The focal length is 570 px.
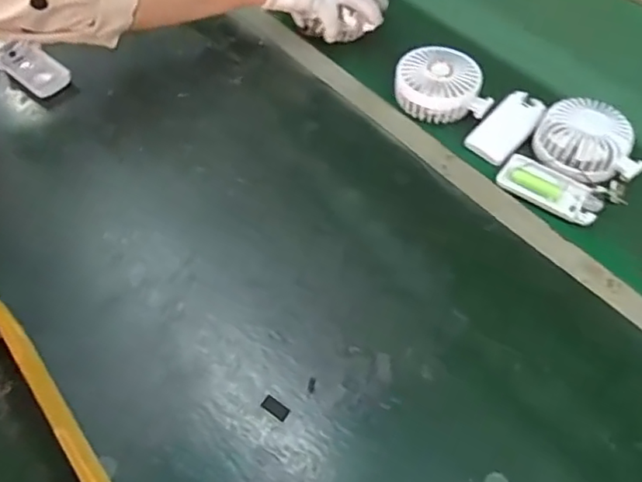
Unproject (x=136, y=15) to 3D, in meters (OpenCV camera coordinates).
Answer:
(-0.192, -0.233, 0.586)

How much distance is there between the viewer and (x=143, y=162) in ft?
1.849

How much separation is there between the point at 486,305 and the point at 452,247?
62 mm

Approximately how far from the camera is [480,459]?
1.354 feet

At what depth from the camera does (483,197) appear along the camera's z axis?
1.807 ft

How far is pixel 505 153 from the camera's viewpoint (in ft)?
1.933

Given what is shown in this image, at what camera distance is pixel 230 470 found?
40.7 centimetres

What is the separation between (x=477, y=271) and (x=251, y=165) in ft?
0.788

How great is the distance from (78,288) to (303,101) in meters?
0.308

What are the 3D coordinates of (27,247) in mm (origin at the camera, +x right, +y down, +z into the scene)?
(-284, 6, 546)

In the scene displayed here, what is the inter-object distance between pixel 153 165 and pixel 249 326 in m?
0.197

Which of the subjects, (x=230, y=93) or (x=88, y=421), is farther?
(x=230, y=93)

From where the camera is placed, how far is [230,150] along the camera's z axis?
580mm

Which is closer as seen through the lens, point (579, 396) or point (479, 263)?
point (579, 396)

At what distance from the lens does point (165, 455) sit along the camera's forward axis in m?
0.415

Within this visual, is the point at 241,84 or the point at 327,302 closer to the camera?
the point at 327,302

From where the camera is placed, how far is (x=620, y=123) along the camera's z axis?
56.6cm

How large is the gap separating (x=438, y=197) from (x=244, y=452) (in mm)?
291

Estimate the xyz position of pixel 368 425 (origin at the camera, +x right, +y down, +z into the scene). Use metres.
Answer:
(0.035, 0.138, 0.427)

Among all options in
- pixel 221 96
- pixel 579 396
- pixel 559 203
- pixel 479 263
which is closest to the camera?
pixel 579 396

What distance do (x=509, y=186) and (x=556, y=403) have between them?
0.216 m

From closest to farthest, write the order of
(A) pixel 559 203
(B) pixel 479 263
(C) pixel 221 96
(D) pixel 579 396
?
1. (D) pixel 579 396
2. (B) pixel 479 263
3. (A) pixel 559 203
4. (C) pixel 221 96

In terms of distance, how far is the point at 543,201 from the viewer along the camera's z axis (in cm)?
55.0
